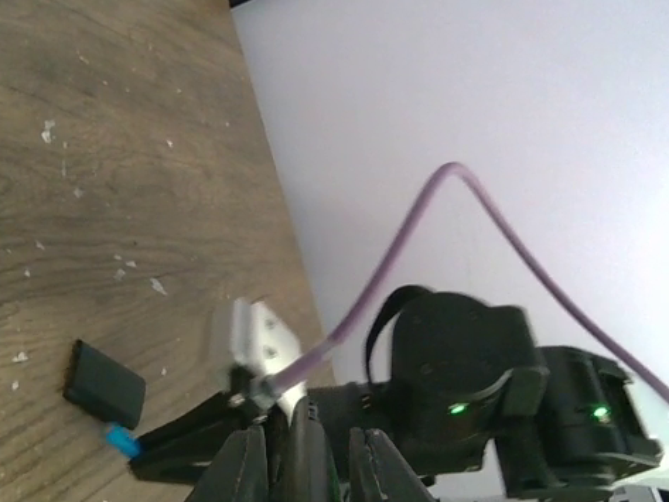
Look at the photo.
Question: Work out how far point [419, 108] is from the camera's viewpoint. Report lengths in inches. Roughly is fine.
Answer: 34

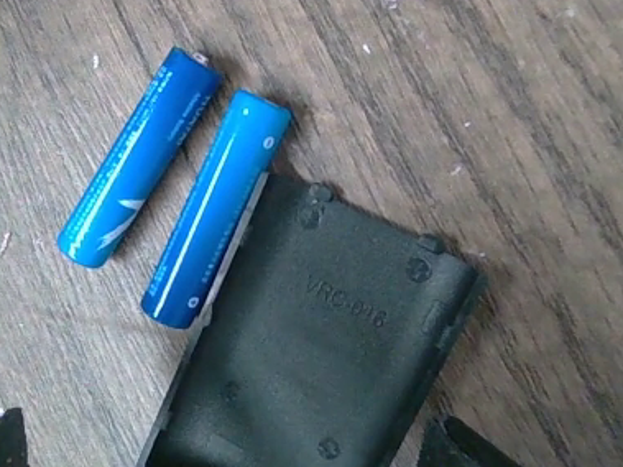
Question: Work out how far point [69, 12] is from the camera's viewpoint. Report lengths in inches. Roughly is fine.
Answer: 5

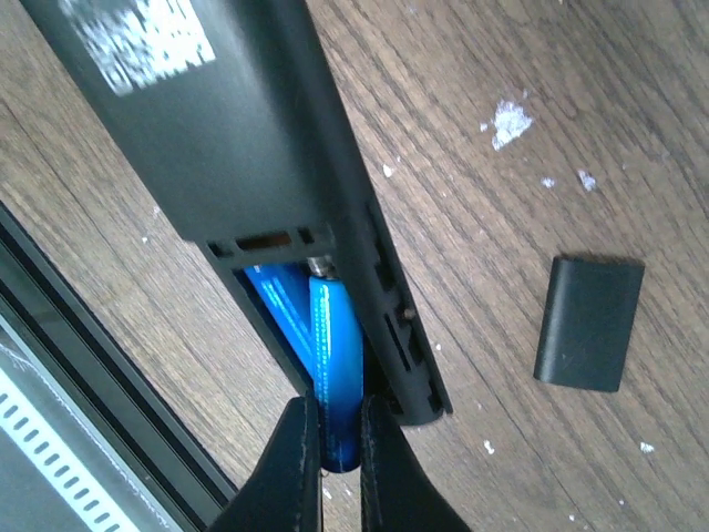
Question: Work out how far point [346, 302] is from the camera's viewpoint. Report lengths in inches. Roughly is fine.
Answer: 3

